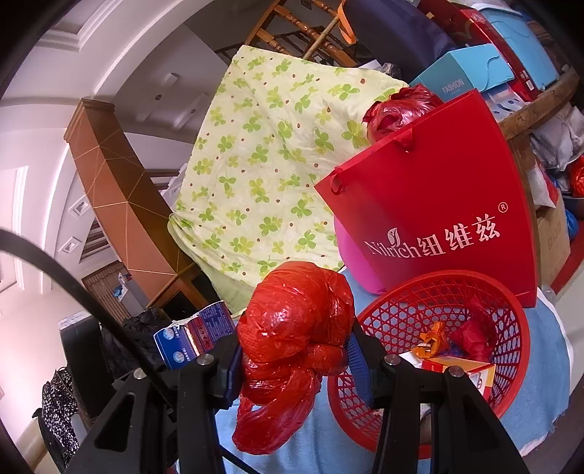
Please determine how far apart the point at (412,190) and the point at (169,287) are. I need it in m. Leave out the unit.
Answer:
1.409
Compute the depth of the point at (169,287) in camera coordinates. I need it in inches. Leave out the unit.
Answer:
49.3
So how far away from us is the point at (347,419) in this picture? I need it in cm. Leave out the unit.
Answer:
18.7
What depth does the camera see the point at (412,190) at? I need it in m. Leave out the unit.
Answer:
0.252
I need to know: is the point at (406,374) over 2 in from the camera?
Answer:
Yes
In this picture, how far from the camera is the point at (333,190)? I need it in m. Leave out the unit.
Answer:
0.330
